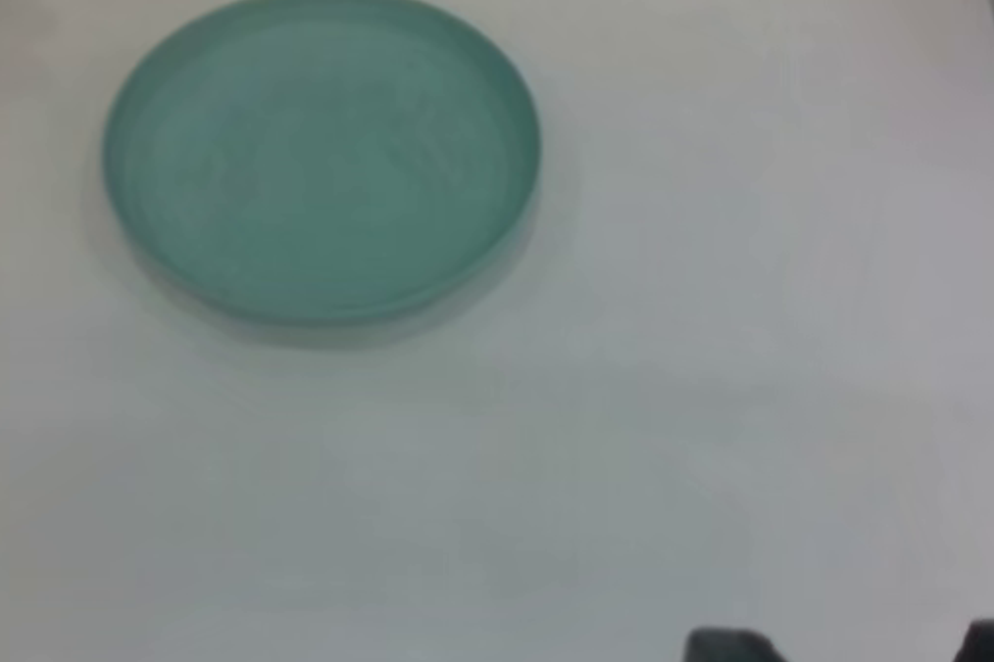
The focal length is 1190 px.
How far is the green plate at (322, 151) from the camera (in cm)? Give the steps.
Actual size ≈ 20.4 cm
Edges: (104, 155), (538, 155)
Apparent size = 538 - 104 = 434 px
Distance = focal length × actual size / apparent size = 1190 × 20.4 / 434 = 55.9 cm
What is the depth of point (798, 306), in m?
0.53
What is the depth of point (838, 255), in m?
0.55
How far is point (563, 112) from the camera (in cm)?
59.2
